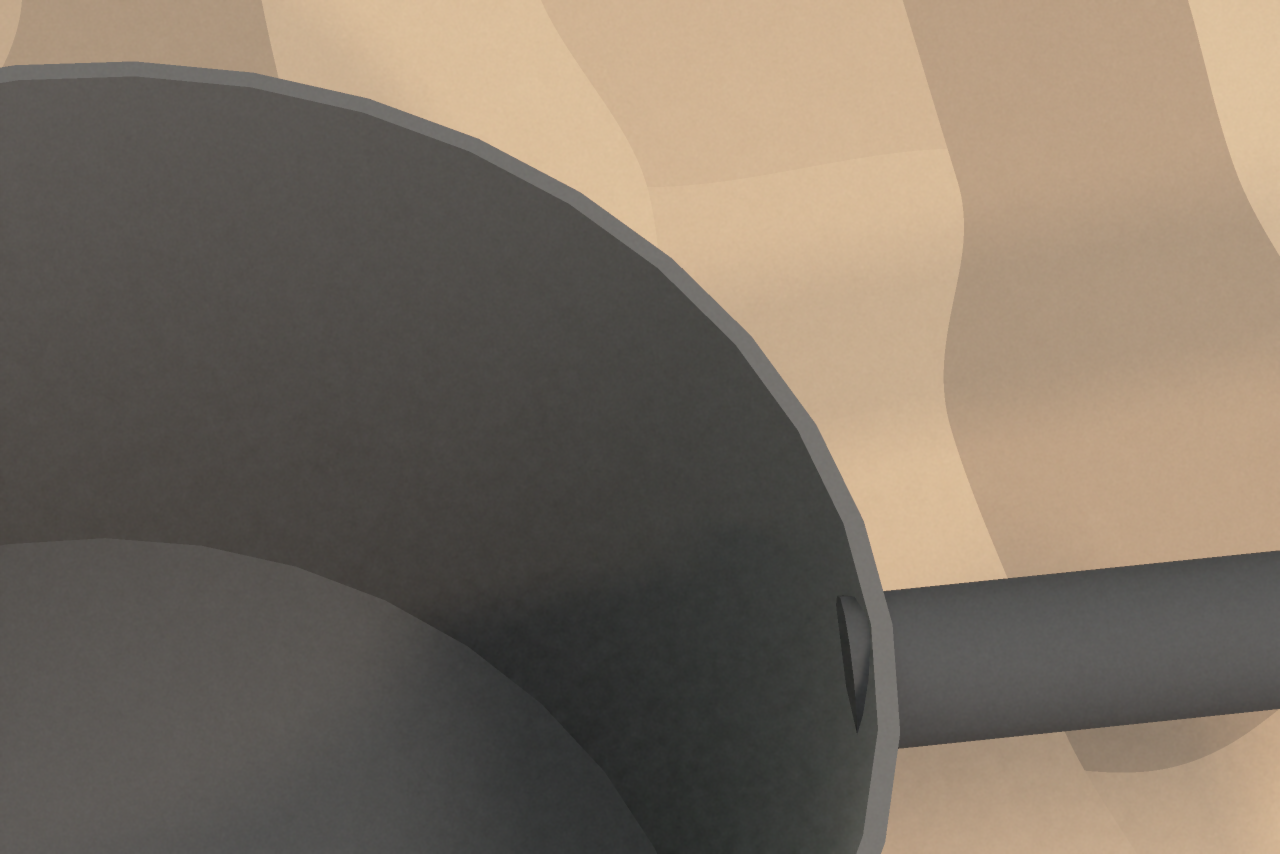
Input: How far is the spot at (617, 766) from where the picture was taken (cm)? Number only.
Output: 60.3
Input: Report the depth value at the spot at (877, 544). [cm] Number only.
Output: 65.1
Input: Does the camera see the spot at (15, 646) at a greater distance than the spot at (980, 147)? Write 1 for yes and 0 for no.
Output: 0
